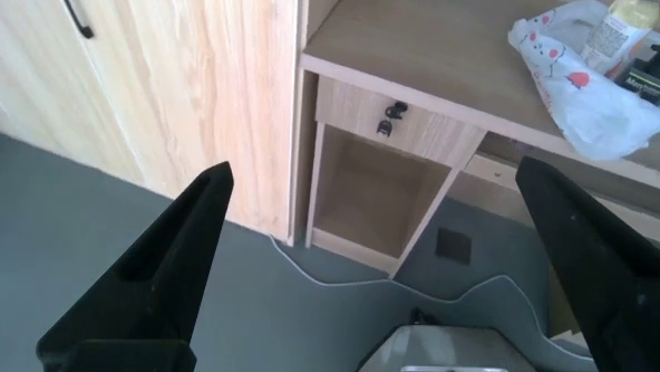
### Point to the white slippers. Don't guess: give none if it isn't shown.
none

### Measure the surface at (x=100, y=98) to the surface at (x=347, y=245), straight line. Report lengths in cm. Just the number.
69.2

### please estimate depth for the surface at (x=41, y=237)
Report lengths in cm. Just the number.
103.9

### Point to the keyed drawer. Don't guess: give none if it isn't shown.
(x=395, y=121)

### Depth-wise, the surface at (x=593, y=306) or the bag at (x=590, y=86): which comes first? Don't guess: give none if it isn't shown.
surface at (x=593, y=306)

